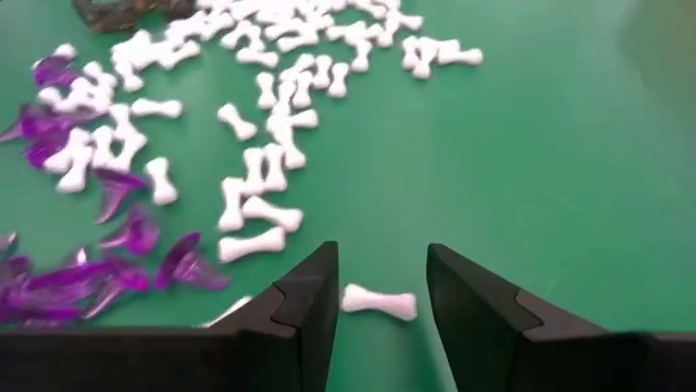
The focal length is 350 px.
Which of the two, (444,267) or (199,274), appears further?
(199,274)

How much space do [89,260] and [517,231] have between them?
6.50 inches

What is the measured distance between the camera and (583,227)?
14.0 cm

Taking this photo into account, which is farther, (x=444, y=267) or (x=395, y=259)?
(x=395, y=259)

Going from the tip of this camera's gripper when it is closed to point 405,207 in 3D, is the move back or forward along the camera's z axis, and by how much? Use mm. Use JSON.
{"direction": "forward", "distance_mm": 38}

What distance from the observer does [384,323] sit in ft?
0.392

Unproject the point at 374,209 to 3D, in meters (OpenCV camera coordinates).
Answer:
(0.010, 0.005, 0.146)

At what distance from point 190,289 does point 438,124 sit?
13.2cm

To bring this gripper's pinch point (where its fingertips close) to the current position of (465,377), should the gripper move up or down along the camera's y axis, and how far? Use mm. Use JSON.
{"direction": "down", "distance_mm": 21}

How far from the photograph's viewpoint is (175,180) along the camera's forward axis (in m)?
0.156

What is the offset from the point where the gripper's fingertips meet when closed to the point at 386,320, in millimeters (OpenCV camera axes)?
(1, 23, 11)

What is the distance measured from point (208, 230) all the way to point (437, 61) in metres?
0.156

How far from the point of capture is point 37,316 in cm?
11.5

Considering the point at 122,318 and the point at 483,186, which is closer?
the point at 122,318

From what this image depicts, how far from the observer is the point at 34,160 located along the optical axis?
16.1cm

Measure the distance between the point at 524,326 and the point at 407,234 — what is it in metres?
0.081

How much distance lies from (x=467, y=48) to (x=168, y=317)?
211 mm

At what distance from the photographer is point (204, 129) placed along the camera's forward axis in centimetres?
17.5

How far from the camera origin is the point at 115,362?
3.4 centimetres

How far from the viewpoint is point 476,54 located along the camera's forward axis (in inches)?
8.14

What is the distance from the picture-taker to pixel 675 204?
14.6 cm

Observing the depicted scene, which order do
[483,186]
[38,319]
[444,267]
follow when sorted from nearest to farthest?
1. [444,267]
2. [38,319]
3. [483,186]

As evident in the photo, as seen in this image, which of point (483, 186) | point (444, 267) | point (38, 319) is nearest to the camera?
point (444, 267)

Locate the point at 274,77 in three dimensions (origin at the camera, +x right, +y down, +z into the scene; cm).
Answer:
(-4.3, -6.7, 19.8)

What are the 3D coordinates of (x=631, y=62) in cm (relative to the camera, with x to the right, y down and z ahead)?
(16.3, -7.9, 20.3)

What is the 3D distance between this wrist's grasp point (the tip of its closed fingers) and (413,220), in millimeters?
38

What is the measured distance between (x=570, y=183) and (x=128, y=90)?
0.229m
